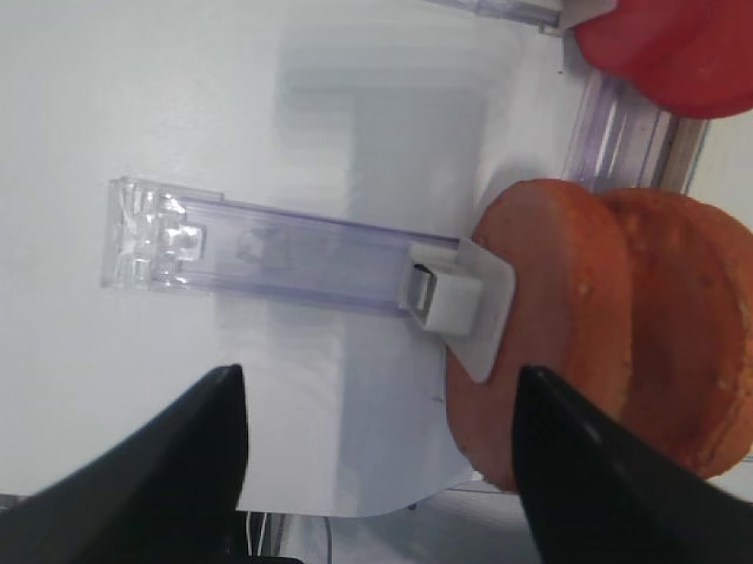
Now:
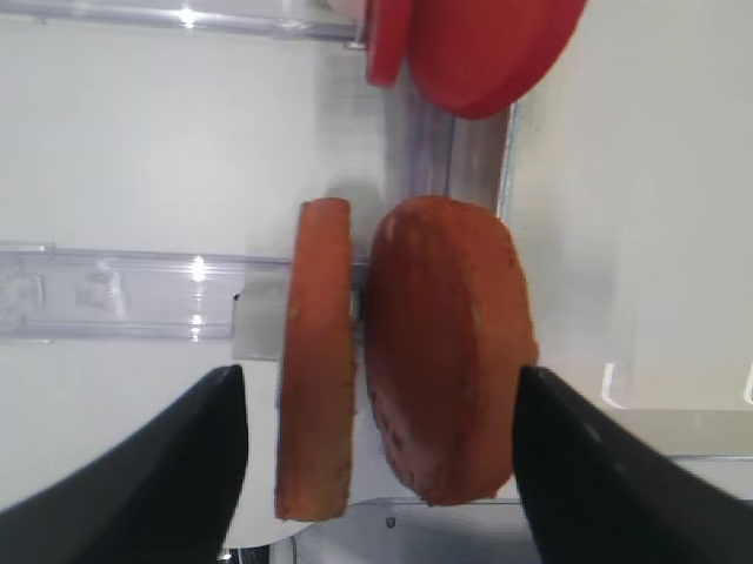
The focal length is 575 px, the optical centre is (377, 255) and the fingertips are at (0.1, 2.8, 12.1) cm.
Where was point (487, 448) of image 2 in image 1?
[732, 436]
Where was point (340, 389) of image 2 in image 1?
[621, 369]
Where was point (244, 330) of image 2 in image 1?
[440, 305]
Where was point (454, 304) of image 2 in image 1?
[709, 297]
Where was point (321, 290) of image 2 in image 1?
[608, 269]
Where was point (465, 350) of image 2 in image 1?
[720, 343]
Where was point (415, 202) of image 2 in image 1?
[636, 194]
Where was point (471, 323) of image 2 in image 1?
[738, 317]
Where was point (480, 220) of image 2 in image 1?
[723, 217]
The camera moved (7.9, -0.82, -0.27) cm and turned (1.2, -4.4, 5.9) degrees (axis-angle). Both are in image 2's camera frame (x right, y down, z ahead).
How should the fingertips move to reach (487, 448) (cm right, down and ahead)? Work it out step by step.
Match in image 1: (732, 436)
Lens distortion: small
Without the rotation = (732, 436) rotated by (-1.2, 4.4, -5.9) degrees = (818, 417)
Shift in x = 818 - 487 = 331 px
Pixels from centre = 818 - 377 = 441 px
Depth = (focal length * move right - pixels from centre * move ahead) / shift = (575 * 7.9 - 441 * (-0.27)) / 331 = (4542.5 - (-119.07)) / 331 = 4661.57 / 331 = 14.1 cm
Right of the camera = (x - centre x) * depth / focal length = (487 - 377) * 14.1 / 575 = 2.7 cm
Down from the camera = (y - centre y) * depth / focal length = (448 - 255) * 14.1 / 575 = 4.7 cm
From the fingertips = (right, down, depth) - fingertips = (2.7, 4.7, 14.1) - (0.1, 2.8, 12.1) = (2.6, 1.9, 2.0) cm
Would the fingertips close on that exact spot? no
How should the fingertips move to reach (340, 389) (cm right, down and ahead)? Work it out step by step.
Match in image 1: (621, 369)
Lens distortion: small
Without the rotation = (621, 369) rotated by (-1.2, 4.4, -5.9) degrees = (688, 357)
Shift in x = 688 - 340 = 348 px
Pixels from centre = 688 - 377 = 311 px
Depth = (focal length * move right - pixels from centre * move ahead) / shift = (575 * 7.9 - 311 * (-0.27)) / 348 = (4542.5 - (-83.97)) / 348 = 4626.47 / 348 = 13.3 cm
Right of the camera = (x - centre x) * depth / focal length = (340 - 377) * 13.3 / 575 = -0.9 cm
Down from the camera = (y - centre y) * depth / focal length = (389 - 255) * 13.3 / 575 = 3.1 cm
From the fingertips = (right, down, depth) - fingertips = (-0.9, 3.1, 13.3) - (0.1, 2.8, 12.1) = (-1.0, 0.3, 1.2) cm
Would the fingertips close on that exact spot? maybe
